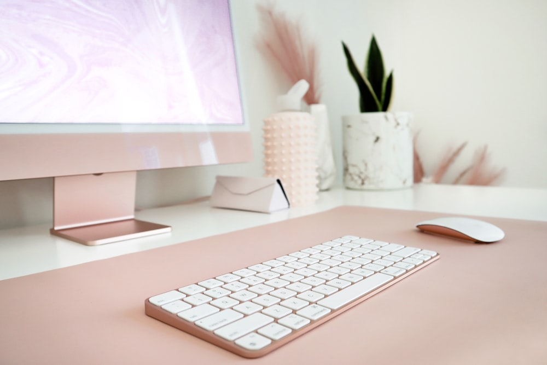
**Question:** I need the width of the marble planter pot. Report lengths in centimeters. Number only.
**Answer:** 14.0

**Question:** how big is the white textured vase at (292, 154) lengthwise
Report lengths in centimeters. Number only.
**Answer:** 14.9

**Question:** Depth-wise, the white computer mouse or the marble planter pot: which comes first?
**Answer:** white computer mouse

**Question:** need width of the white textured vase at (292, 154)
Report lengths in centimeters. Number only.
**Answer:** 8.2

